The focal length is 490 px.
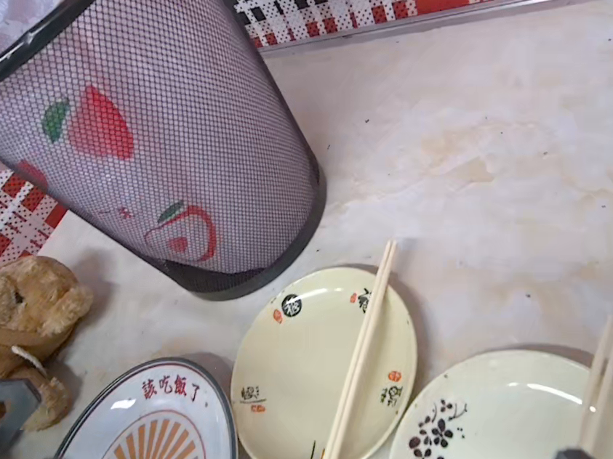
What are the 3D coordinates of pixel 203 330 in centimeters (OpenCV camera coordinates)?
(-9.7, 8.9, 46.8)

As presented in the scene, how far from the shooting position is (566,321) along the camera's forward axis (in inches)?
12.60

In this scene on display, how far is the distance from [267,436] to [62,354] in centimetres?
30.7

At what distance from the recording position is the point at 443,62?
0.522 meters

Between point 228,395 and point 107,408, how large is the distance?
120mm

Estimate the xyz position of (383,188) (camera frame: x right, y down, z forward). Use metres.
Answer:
(0.073, -0.037, 0.461)

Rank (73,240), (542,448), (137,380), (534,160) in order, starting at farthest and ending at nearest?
(73,240) → (137,380) → (534,160) → (542,448)

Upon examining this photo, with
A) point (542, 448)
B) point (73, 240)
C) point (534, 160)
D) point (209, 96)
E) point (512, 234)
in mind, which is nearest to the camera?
point (542, 448)

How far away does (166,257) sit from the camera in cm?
43.1

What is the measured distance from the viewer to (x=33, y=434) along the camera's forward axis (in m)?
0.494

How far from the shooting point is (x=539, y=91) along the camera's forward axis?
1.438ft

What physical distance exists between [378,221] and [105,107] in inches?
9.59

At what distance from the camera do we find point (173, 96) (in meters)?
0.328

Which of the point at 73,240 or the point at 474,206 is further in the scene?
the point at 73,240

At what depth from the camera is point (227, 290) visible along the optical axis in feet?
1.503

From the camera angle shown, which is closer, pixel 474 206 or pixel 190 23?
pixel 190 23

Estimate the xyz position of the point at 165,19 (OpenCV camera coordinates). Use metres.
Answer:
(-0.090, -0.126, 0.310)

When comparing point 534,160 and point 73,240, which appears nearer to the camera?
point 534,160

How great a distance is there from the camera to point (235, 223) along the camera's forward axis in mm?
411

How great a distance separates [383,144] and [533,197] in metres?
0.160

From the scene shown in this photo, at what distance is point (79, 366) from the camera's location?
1.722 ft

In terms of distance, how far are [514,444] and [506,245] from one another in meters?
0.136

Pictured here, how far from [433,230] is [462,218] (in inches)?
0.97
